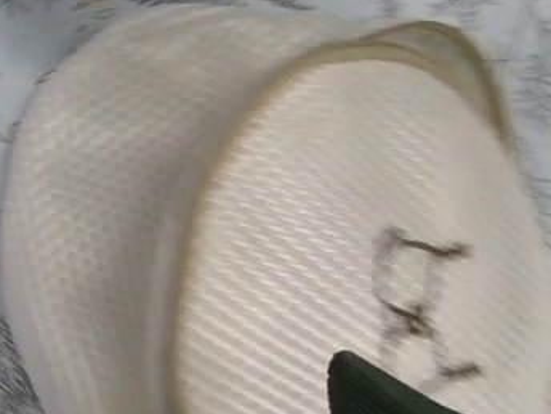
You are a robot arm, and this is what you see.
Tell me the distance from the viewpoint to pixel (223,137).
Looks like 187 millimetres.
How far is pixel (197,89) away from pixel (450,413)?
Estimated: 138 millimetres.
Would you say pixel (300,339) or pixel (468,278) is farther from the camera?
Pixel (468,278), it's more distant.
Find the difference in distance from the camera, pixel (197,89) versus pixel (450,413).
108 millimetres behind.
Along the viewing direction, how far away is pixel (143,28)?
Roughly 226 millimetres from the viewpoint.
